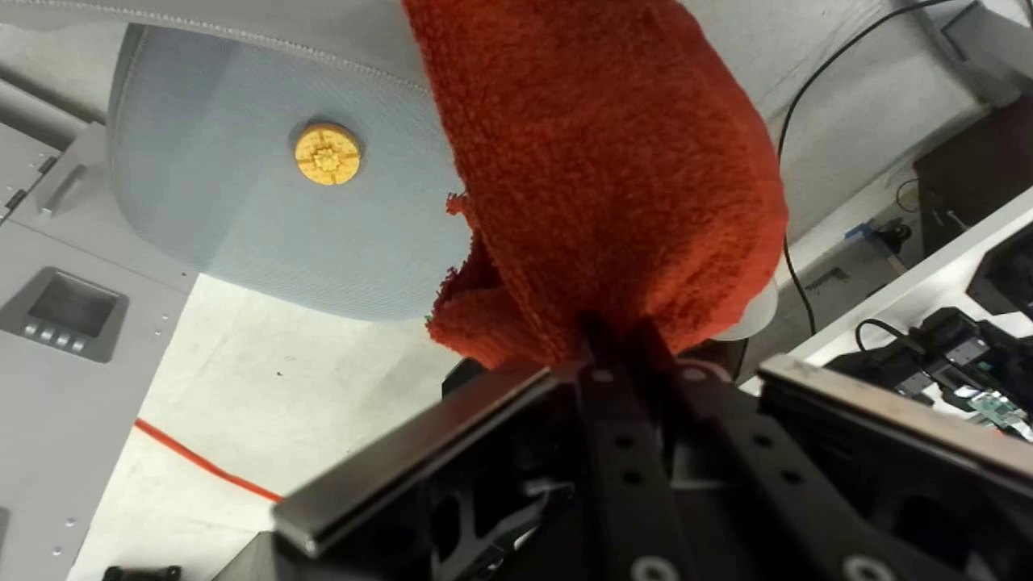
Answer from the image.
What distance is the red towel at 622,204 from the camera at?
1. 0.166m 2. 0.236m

1

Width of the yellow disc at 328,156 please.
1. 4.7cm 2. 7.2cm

2

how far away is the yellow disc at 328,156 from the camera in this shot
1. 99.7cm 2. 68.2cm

2

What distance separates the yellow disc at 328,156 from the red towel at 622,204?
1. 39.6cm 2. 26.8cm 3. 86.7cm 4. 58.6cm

4

